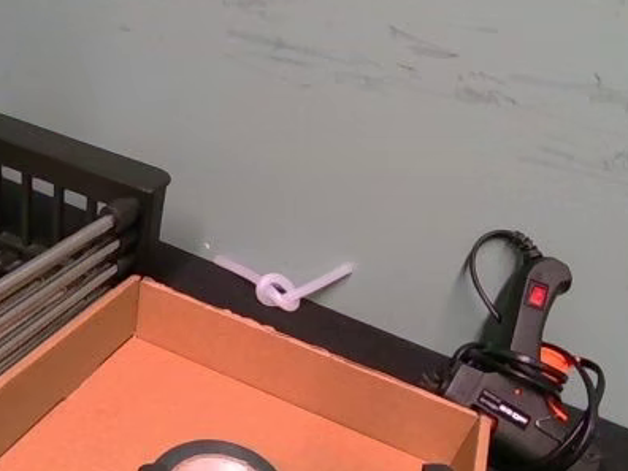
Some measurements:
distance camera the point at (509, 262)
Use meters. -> ~0.374 m
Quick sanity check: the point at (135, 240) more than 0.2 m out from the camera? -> yes
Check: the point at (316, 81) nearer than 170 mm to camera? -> no
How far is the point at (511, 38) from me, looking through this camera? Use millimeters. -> ~336 mm
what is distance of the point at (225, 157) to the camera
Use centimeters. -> ~42.1 cm
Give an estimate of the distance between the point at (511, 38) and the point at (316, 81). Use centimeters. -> ~10.9 cm
